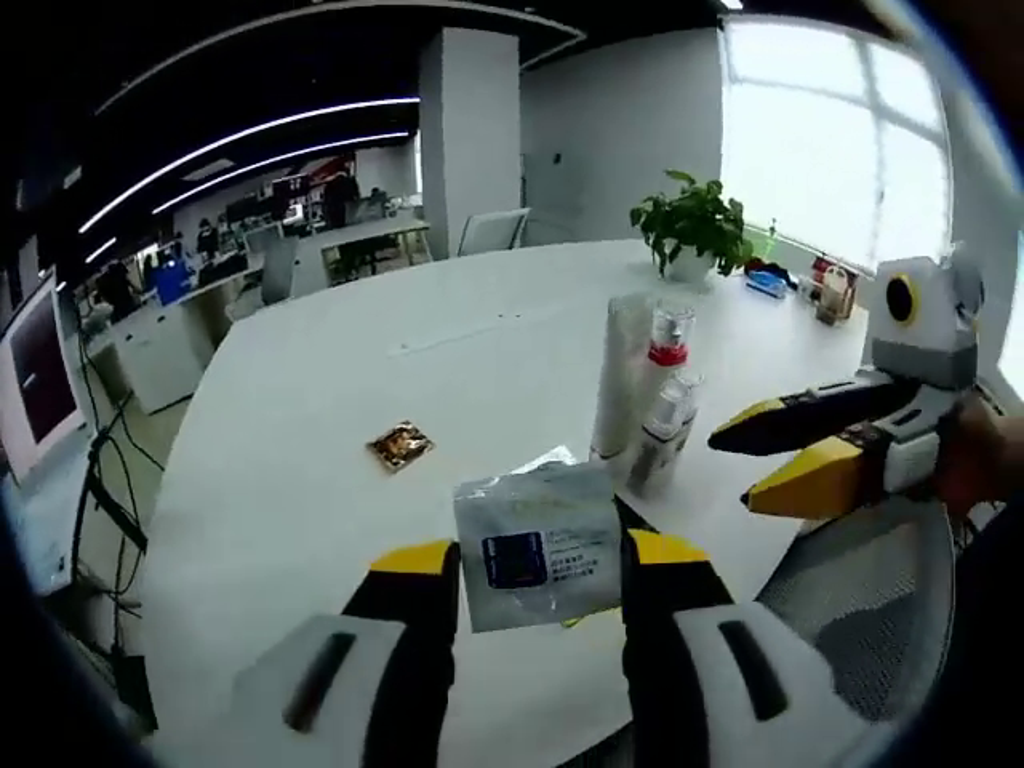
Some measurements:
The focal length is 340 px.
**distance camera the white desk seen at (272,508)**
Approx. 284 millimeters.

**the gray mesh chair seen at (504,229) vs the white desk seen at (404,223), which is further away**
The white desk.

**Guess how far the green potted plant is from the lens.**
Approx. 764 millimeters.

